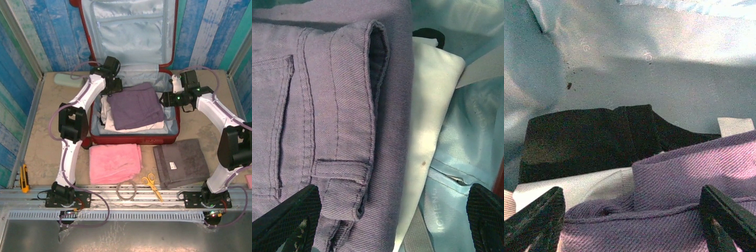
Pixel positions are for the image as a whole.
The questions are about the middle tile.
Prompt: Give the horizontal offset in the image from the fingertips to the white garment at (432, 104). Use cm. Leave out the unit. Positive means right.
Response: 3

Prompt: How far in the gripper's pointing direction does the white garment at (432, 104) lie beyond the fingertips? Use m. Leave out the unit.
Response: 0.09

